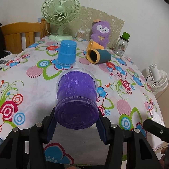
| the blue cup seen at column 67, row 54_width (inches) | 2.3 |
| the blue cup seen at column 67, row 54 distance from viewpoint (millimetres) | 250 |
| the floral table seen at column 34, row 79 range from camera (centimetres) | 21.2 |
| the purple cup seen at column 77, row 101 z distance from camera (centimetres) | 8.1 |
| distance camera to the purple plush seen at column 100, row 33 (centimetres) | 46.2 |
